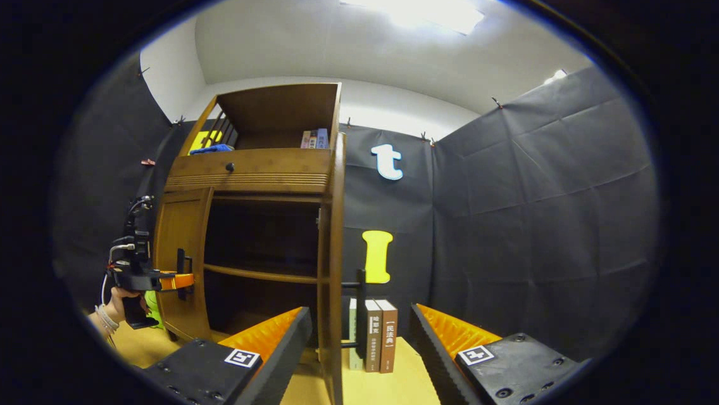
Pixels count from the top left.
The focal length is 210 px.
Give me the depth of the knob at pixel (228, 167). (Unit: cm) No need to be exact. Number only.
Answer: 47
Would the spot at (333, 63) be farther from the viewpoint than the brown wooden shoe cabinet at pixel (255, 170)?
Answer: Yes.
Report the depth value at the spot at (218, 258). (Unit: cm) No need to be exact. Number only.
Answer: 71
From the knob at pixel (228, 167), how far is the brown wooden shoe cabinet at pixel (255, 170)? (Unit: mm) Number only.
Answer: 81
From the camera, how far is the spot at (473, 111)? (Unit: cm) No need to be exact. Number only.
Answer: 238
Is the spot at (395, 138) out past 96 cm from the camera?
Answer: Yes.
